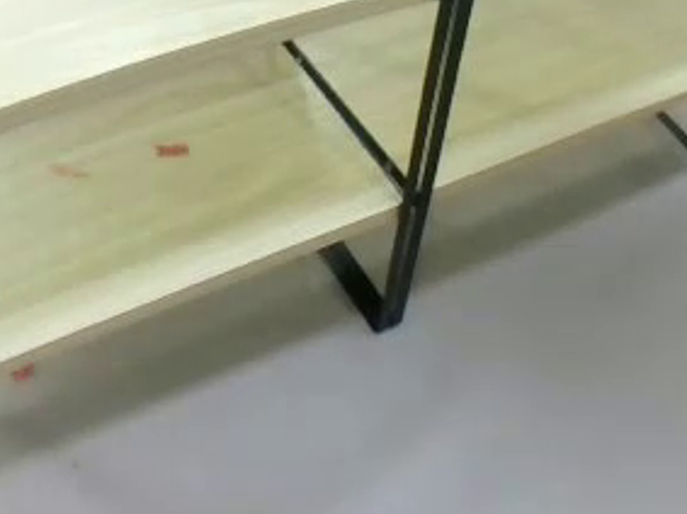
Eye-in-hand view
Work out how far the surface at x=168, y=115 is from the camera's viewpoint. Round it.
The camera is 62cm from the surface at x=168, y=115.
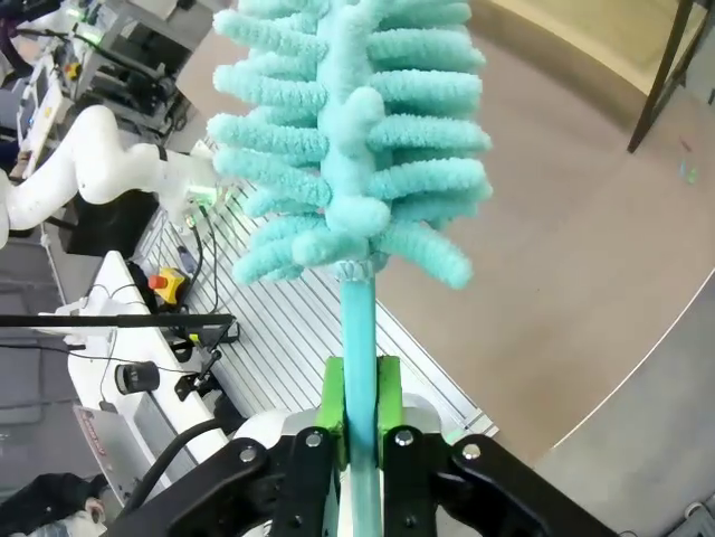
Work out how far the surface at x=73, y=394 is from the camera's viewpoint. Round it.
The camera is 305cm from the surface at x=73, y=394.
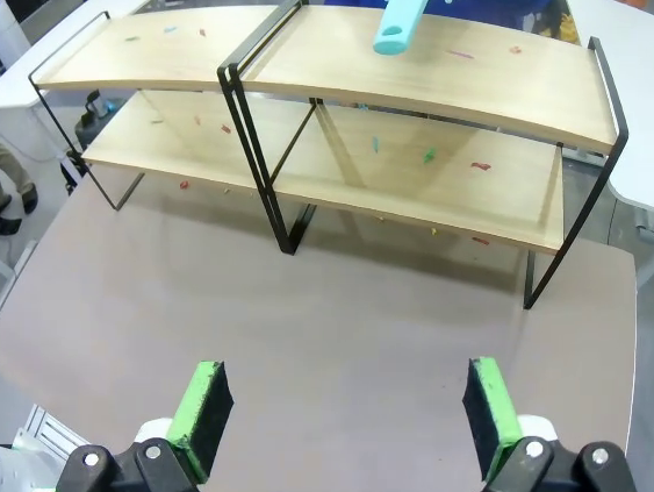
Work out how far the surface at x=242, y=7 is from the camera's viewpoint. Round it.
The camera is 54cm from the surface at x=242, y=7.
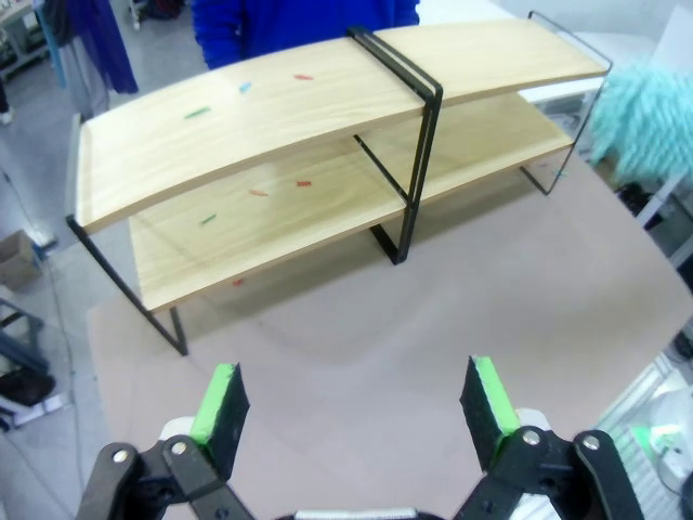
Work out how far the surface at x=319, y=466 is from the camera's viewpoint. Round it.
The camera is 53cm from the surface at x=319, y=466.
